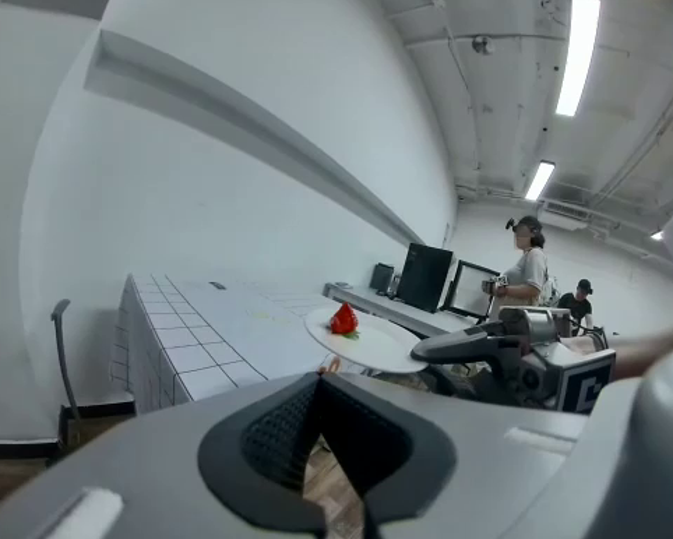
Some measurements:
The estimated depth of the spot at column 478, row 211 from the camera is 4.18 meters.
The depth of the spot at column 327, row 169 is 1.19 meters.
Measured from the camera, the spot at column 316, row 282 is 1.41 meters away.
